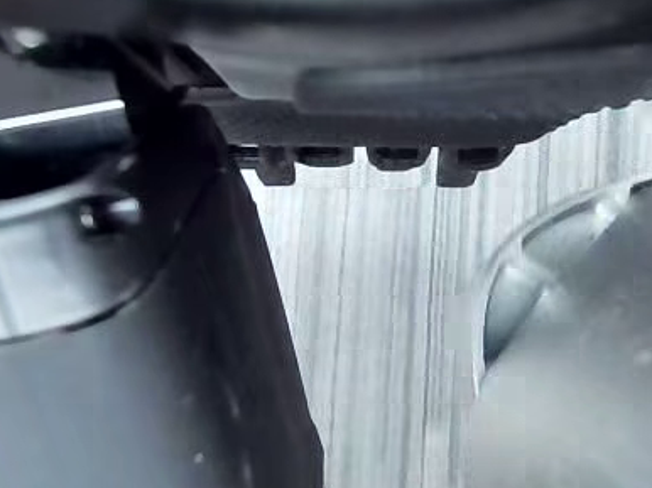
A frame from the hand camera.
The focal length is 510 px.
In three-dimensional space, how far apart are the surface at (281, 113) and the surface at (48, 215)? I need it in mm.
41

distance camera the surface at (154, 216)
I need it in mm.
50

Camera-to-surface at (92, 417) range? I need it in mm.
48

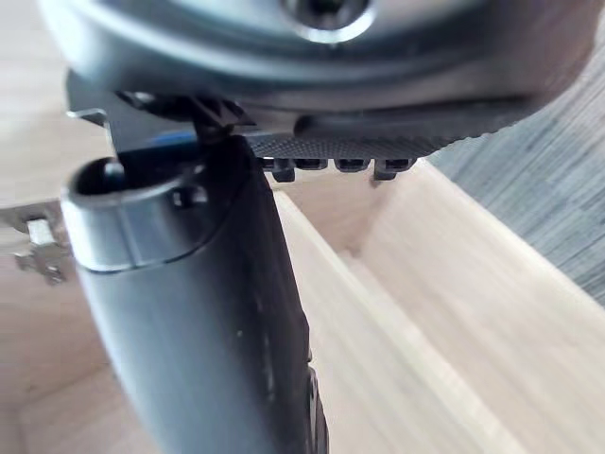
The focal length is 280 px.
In three-dimensional space, how far apart are the surface at (262, 353) and the surface at (423, 148)? I need it in mm.
62

distance camera the surface at (303, 395)
I need it in mm.
78

Camera-to-surface at (246, 59) range? I need it in mm.
41

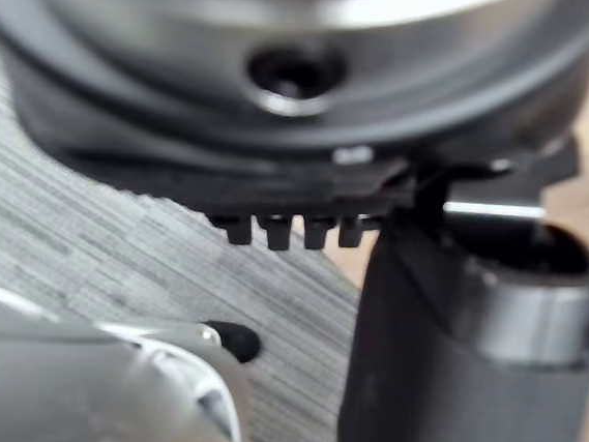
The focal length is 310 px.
In three-dimensional space, how far apart are the surface at (98, 42) and the surface at (271, 269)? I need it in mm.
539

distance camera the surface at (98, 42)
I need it in mm.
39

Camera-to-surface at (271, 269) range? I need it in mm.
565

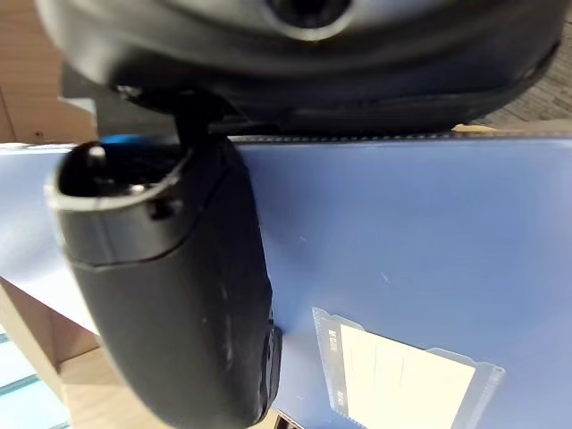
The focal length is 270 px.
In three-dimensional space, how far apart are the surface at (413, 222) and the surface at (330, 164)? I need it in mm.
26

distance camera the surface at (243, 188)
I need it in mm.
75

Camera-to-surface at (278, 216) range? I need it in mm.
83

